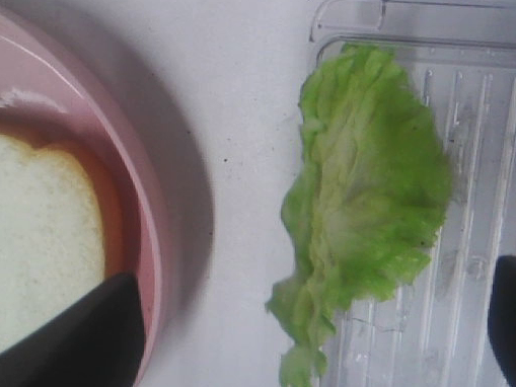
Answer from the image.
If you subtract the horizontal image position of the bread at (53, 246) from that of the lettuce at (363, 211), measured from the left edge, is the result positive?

yes

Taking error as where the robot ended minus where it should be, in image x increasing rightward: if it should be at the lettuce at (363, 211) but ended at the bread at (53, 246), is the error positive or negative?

negative

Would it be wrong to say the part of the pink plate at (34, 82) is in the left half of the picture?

no

